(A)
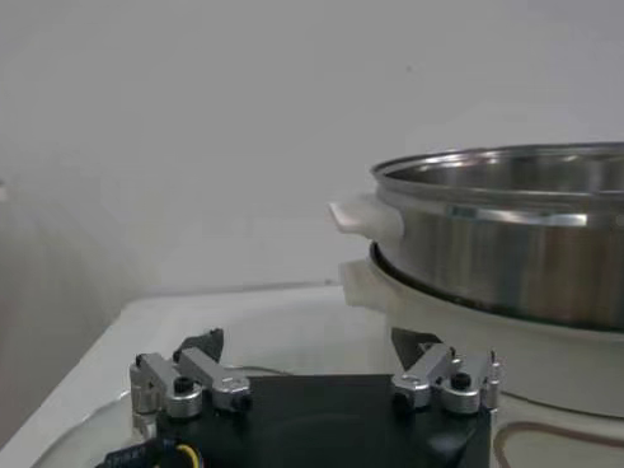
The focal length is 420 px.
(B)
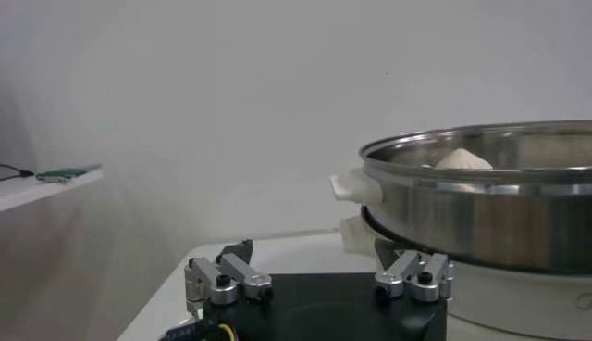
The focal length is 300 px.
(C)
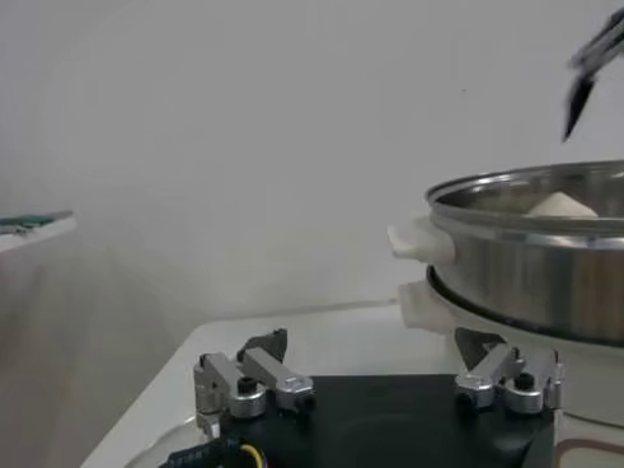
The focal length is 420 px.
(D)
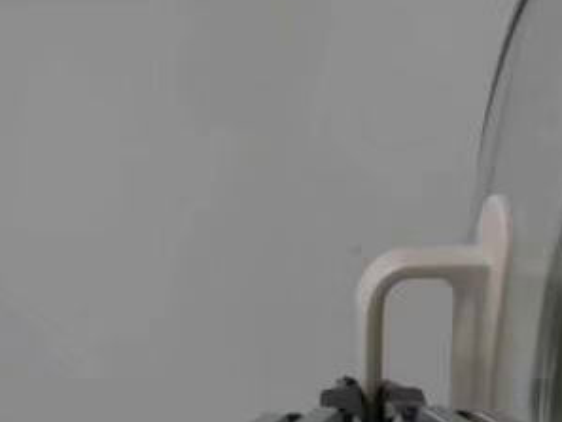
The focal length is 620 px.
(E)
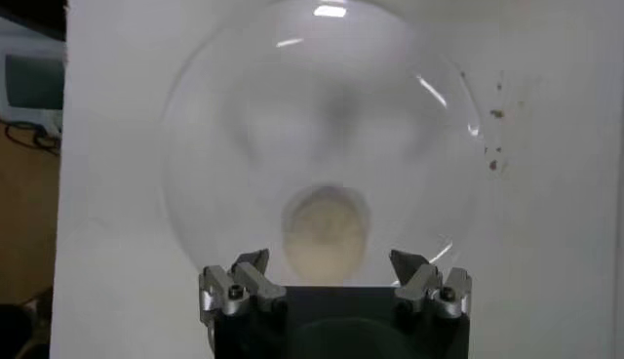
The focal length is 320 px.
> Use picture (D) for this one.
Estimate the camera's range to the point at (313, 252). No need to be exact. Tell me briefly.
It's 52 cm away.
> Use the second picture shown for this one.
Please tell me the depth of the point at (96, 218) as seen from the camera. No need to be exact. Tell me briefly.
It's roughly 71 cm from the lens.
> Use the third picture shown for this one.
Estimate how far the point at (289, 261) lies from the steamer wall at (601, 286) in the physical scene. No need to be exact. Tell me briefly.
52 cm
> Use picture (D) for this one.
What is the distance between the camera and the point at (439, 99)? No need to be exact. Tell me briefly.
Depth: 50 cm.
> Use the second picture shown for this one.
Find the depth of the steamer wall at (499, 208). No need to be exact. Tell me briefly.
The camera is 21 cm from the steamer wall at (499, 208).
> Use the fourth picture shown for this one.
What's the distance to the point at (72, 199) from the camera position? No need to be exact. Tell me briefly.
Maybe 54 cm.
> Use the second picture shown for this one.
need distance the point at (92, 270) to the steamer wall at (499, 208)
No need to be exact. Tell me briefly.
Close to 86 cm.
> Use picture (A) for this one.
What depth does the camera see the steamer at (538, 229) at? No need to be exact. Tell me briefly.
Roughly 23 cm.
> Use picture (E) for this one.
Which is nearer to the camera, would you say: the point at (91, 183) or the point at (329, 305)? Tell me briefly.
That's the point at (329, 305).
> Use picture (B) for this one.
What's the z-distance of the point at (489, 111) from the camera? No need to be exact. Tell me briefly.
62 cm.
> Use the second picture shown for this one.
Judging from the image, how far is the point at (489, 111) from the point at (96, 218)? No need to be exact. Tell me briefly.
Just about 90 cm.
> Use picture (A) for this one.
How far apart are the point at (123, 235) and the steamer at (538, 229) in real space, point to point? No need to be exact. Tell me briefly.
Looks like 61 cm.
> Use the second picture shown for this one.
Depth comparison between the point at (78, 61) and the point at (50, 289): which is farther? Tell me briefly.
I think the point at (50, 289).
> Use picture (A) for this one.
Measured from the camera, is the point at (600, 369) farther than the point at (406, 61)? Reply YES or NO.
NO
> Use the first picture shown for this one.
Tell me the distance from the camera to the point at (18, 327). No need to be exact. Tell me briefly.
70 cm from the camera.
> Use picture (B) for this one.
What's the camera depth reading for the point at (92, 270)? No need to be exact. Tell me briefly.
Approximately 74 cm.
